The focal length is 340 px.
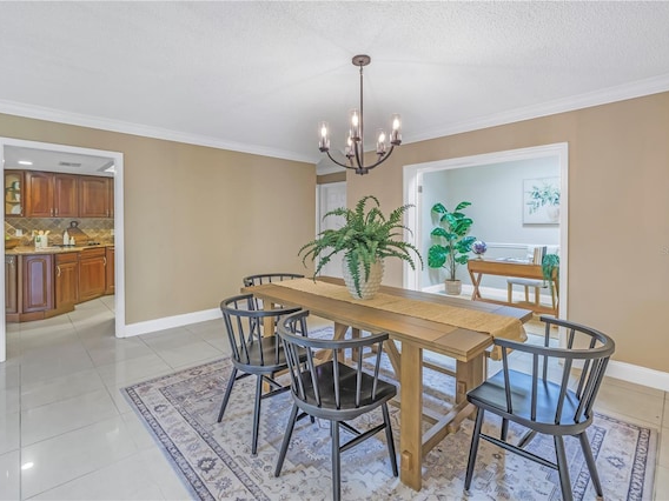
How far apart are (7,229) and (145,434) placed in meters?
5.31

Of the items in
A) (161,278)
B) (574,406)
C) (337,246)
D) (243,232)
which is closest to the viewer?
(574,406)

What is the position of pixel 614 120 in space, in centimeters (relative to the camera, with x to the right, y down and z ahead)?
(230, -107, 289)

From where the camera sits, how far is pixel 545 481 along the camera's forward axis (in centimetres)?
173

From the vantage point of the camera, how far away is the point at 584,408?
1.49m

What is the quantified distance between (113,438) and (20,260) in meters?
3.79

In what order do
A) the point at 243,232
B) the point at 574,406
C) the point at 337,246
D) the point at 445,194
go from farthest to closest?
the point at 445,194
the point at 243,232
the point at 337,246
the point at 574,406

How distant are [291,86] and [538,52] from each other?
175 cm

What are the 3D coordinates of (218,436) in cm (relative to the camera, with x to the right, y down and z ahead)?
(-70, 112, 204)

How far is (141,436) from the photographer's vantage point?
204 cm

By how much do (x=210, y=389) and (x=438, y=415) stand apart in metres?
1.67

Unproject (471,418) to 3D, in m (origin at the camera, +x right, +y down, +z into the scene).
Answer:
(0.89, 1.09, 2.25)

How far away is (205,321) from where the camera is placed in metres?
4.42

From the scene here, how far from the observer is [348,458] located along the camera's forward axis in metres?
1.90

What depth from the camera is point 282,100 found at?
3081 mm

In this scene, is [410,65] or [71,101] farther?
[71,101]

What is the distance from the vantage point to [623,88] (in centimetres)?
277

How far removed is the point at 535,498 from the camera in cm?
163

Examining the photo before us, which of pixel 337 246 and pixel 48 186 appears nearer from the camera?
pixel 337 246

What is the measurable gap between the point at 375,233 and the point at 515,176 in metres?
4.80

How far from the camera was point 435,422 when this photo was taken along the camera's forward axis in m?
2.07

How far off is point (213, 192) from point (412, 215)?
2.63 m

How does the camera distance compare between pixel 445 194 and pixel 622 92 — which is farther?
pixel 445 194
